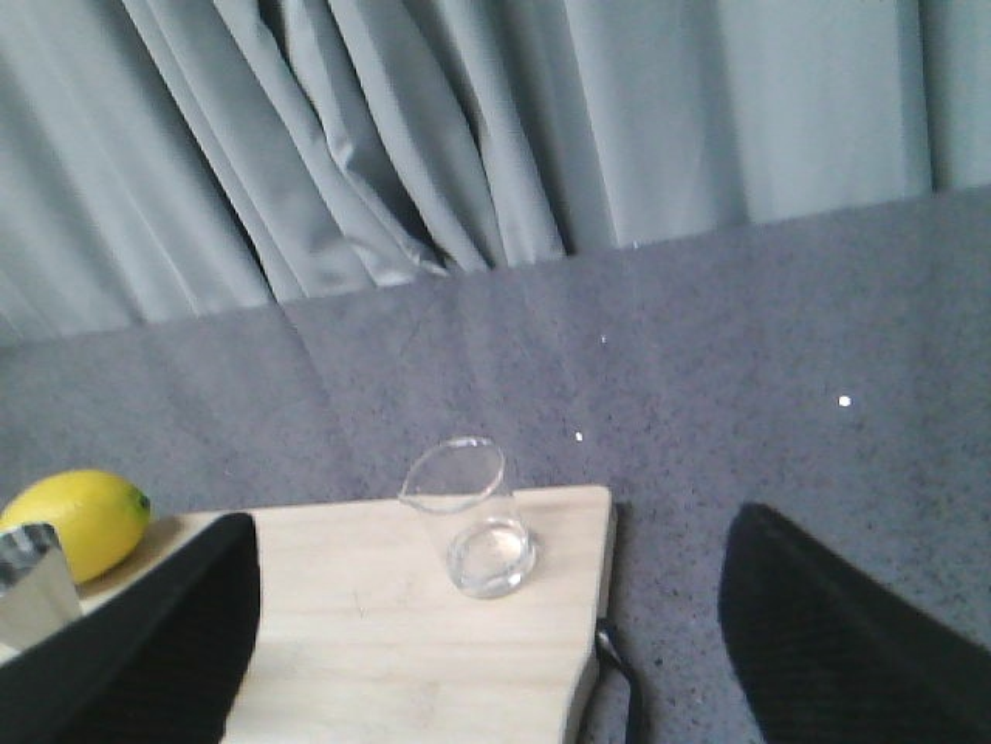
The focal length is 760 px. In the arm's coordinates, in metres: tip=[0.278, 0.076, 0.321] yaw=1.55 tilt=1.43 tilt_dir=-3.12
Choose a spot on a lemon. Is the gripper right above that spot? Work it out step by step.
Lemon: at (98, 512)
Going straight down, the gripper lands: below the picture
Gap right in the picture ≈ -0.279 m
Gap up in the picture ≈ 0.255 m
Picture right, in the arm's axes = (cos(yaw), sin(yaw)) = (cos(1.55), sin(1.55)) = (0.021, 1.000)
Picture up, in the arm's axes = (-sin(yaw), cos(yaw)) = (-1.000, 0.021)
Move = gap right × picture right + gap up × picture up = -0.279 × (0.021, 1.000) + 0.255 × (-1.000, 0.021) = (-0.261, -0.274) m
Target = tip + move = (0.278, 0.076) + (-0.261, -0.274) = (0.017, -0.198) m
Distance to move = √((-0.261)² + (-0.274)²) = 0.378 m
Lined up (within 0.02 m)? 0.378 ≥ 0.02, so no
